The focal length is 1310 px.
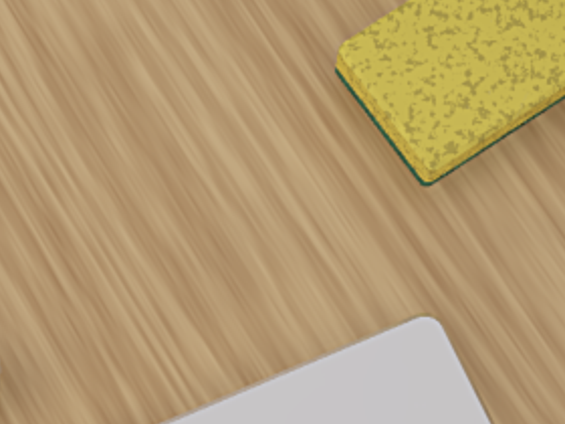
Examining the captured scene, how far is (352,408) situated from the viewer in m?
0.539

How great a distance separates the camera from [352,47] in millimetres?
571

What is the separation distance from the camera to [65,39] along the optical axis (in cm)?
59.8

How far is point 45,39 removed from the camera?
0.598 m

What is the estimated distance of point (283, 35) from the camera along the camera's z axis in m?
0.600

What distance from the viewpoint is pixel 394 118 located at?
0.563 metres

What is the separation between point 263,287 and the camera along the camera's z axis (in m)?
0.566
